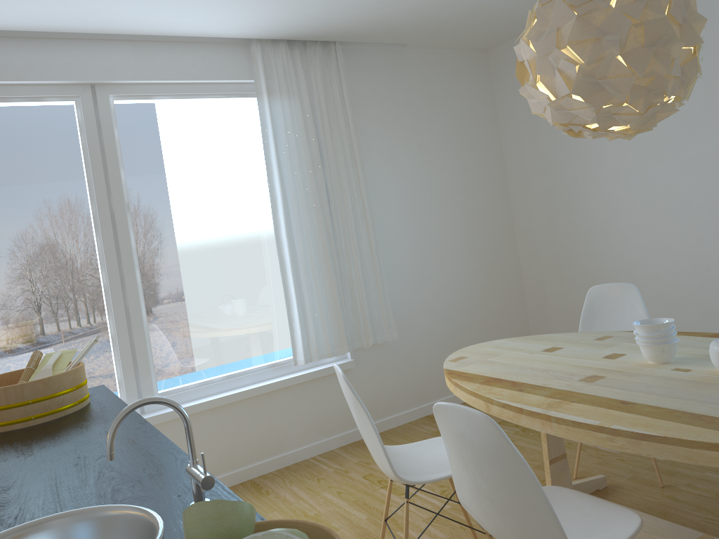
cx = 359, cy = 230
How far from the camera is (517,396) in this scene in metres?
2.23

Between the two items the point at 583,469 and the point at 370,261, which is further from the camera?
the point at 370,261

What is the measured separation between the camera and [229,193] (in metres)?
3.97

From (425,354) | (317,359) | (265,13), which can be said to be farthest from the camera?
(425,354)

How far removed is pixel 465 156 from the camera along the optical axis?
16.0 ft

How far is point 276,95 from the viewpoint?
158 inches

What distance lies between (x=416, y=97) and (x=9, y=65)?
2.68 m

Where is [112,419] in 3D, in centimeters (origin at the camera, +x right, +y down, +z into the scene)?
(-75, 57, 188)

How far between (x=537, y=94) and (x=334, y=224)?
213 centimetres

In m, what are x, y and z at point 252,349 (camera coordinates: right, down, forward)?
(-0.68, 0.76, 3.96)

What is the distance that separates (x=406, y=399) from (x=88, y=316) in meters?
2.20

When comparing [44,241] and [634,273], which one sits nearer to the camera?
[44,241]

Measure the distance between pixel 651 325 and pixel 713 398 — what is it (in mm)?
450

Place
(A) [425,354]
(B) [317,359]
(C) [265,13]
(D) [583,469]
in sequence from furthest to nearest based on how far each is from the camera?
(A) [425,354] > (B) [317,359] > (C) [265,13] > (D) [583,469]

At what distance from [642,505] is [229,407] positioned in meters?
2.28

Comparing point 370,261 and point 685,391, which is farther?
point 370,261

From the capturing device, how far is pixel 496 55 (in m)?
5.03

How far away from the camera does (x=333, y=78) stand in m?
4.27

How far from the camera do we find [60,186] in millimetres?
3465

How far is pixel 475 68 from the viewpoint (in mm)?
5021

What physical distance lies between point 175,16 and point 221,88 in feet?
2.13

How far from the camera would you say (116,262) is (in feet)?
11.7

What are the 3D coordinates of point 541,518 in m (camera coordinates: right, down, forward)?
(0.46, 0.73, 1.56)
